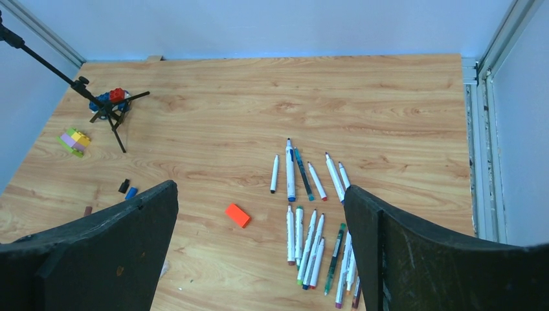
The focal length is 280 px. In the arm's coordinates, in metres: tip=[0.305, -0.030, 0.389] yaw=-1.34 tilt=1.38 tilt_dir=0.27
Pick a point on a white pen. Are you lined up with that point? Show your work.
White pen: pixel (311, 168)
Where the gripper would land, going straight down: (318, 267)
Gap right in the picture ~ 0.002 m
Gap up in the picture ~ 0.181 m
Picture right, in the arm's axes = (cos(yaw), sin(yaw)) = (cos(-1.34), sin(-1.34)) = (0.229, -0.973)
Picture up, in the arm's axes = (-sin(yaw), cos(yaw)) = (0.973, 0.229)
Move = gap right * picture right + gap up * picture up = 0.002 * (0.229, -0.973) + 0.181 * (0.973, 0.229) = (0.177, 0.040) m
New position = tip + move = (0.305, -0.030) + (0.177, 0.040) = (0.482, 0.010) m
Distance to move = sqrt(0.177**2 + 0.040**2) = 0.181 m
Lined up (within 0.02 m)? 0.181 >= 0.02, so no
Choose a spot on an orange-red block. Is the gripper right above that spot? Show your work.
Orange-red block: pixel (239, 216)
Where the gripper would land, going straight down: (318, 267)
Gap right in the picture ~ -0.143 m
Gap up in the picture ~ 0.094 m
Picture right, in the arm's axes = (cos(yaw), sin(yaw)) = (cos(-1.34), sin(-1.34)) = (0.229, -0.973)
Picture up, in the arm's axes = (-sin(yaw), cos(yaw)) = (0.973, 0.229)
Move = gap right * picture right + gap up * picture up = -0.143 * (0.229, -0.973) + 0.094 * (0.973, 0.229) = (0.059, 0.161) m
New position = tip + move = (0.305, -0.030) + (0.059, 0.161) = (0.364, 0.131) m
Distance to move = sqrt(0.059**2 + 0.161**2) = 0.171 m
Lined up (within 0.02 m)? 0.171 >= 0.02, so no
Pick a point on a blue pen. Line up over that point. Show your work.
Blue pen: pixel (291, 178)
Where the gripper would land, going straight down: (318, 267)
Gap right in the picture ~ -0.040 m
Gap up in the picture ~ 0.162 m
Picture right, in the arm's axes = (cos(yaw), sin(yaw)) = (cos(-1.34), sin(-1.34)) = (0.229, -0.973)
Picture up, in the arm's axes = (-sin(yaw), cos(yaw)) = (0.973, 0.229)
Move = gap right * picture right + gap up * picture up = -0.040 * (0.229, -0.973) + 0.162 * (0.973, 0.229) = (0.148, 0.076) m
New position = tip + move = (0.305, -0.030) + (0.148, 0.076) = (0.453, 0.046) m
Distance to move = sqrt(0.148**2 + 0.076**2) = 0.166 m
Already lined up (within 0.02 m)? 0.166 >= 0.02, so no
